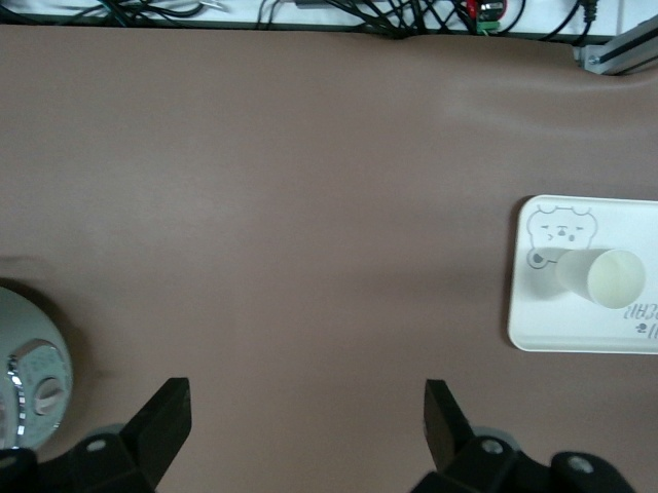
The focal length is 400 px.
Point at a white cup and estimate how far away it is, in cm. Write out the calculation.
Location: (609, 277)
Edge pixels: (600, 250), (600, 305)
Size in the image = 305 - 250 = 55 px
True size ≈ 6.8 cm
Depth = focal length × true size / size in the image = 400 × 6.8 / 55 = 49.5 cm
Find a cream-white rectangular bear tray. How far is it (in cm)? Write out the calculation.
Location: (551, 318)
Edge pixels: (582, 352), (586, 199)
Size in the image = √((586 - 582)² + (352 - 199)²) = 153 px
True size ≈ 22.1 cm
Depth = focal length × true size / size in the image = 400 × 22.1 / 153 = 57.8 cm
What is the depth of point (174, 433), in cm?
13.7
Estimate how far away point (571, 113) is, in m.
0.545
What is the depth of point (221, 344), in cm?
54.7
